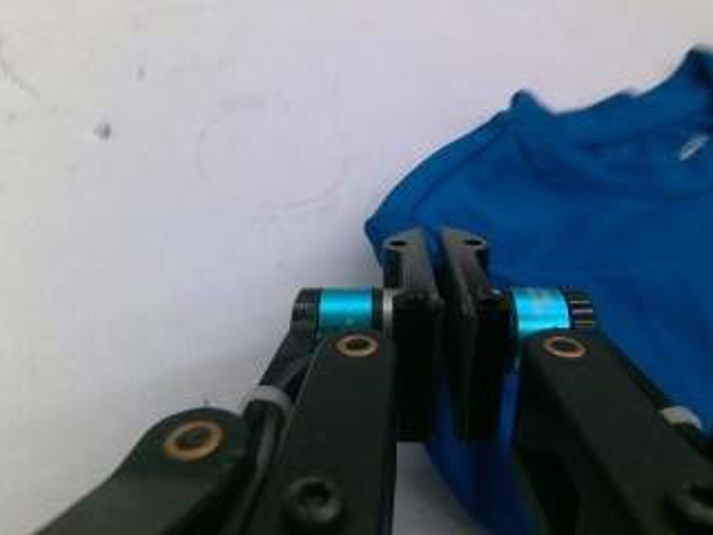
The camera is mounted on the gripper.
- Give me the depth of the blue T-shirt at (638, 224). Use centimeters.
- 16.0cm
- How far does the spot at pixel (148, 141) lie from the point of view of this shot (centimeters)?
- 15.9cm
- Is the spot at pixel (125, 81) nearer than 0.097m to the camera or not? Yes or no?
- no
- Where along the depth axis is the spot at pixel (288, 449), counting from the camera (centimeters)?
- 5.4cm
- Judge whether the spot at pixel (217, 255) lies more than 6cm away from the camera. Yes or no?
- yes
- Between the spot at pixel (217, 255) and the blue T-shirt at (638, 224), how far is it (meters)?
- 0.139m
